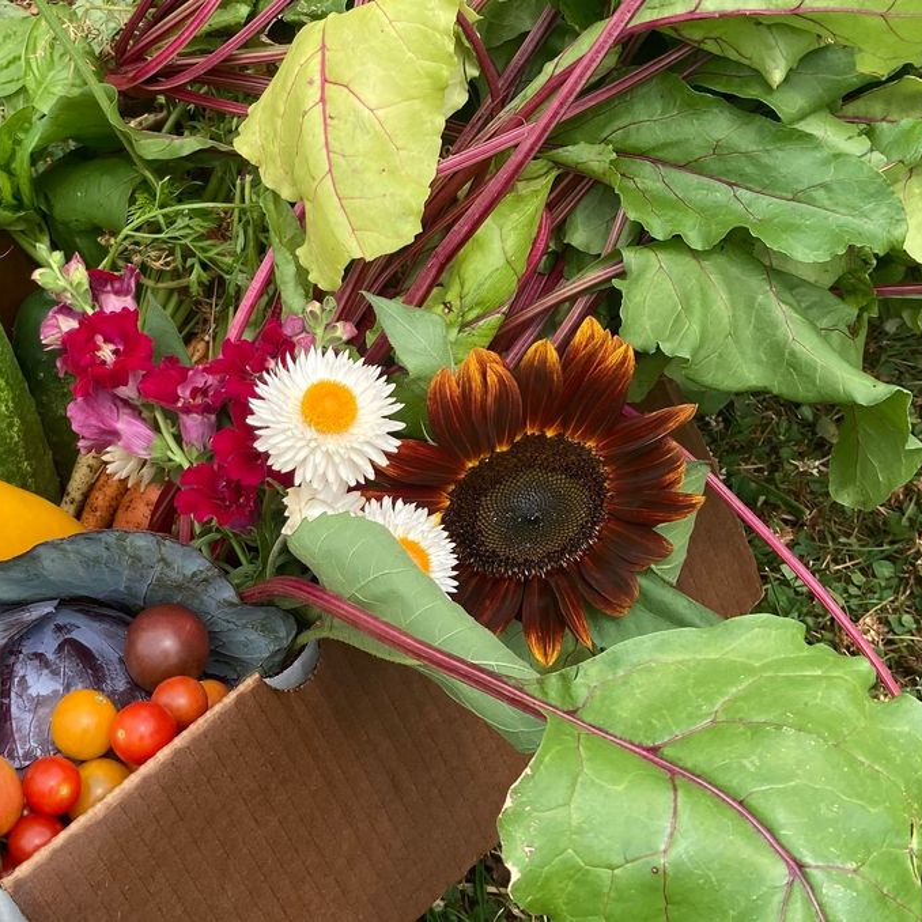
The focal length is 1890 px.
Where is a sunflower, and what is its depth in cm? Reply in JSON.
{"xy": [544, 484], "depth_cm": 77.8}
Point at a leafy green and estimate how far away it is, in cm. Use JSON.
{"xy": [729, 174], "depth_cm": 82.9}
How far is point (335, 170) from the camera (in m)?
0.734
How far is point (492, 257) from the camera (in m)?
0.830
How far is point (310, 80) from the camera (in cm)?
74.5
